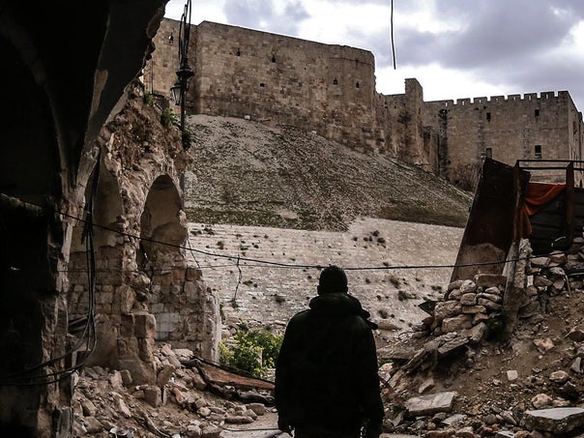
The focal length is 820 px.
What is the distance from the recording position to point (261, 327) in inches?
942

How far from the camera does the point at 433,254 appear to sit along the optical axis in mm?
35185

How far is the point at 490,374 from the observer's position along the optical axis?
38.2 feet

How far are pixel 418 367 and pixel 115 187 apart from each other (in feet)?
17.8

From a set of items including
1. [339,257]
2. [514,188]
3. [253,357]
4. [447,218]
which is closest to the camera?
[514,188]

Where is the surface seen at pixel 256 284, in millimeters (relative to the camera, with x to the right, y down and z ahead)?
(-1132, 2149, 27135)

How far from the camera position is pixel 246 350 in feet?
58.4

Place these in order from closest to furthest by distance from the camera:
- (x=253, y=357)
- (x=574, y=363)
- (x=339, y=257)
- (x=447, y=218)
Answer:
(x=574, y=363)
(x=253, y=357)
(x=339, y=257)
(x=447, y=218)

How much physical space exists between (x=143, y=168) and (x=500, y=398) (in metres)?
5.89

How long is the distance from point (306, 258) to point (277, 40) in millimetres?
22771

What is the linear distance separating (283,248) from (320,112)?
2119 centimetres

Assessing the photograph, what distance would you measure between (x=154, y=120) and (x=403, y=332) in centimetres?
1516

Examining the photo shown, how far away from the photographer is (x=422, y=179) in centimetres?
4998

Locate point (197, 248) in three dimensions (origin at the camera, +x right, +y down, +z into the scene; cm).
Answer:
(-321, 98, 2852)

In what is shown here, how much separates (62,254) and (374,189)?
36.5m

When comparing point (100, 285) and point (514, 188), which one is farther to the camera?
point (514, 188)

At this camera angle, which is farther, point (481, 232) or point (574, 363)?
point (481, 232)

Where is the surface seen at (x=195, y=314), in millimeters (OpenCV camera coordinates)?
(-1663, 1666, 14541)

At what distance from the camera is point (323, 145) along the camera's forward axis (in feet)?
161

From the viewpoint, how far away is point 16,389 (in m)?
7.98

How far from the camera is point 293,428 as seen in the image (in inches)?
192

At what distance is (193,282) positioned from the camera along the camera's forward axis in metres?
14.7

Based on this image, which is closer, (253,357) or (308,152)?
(253,357)
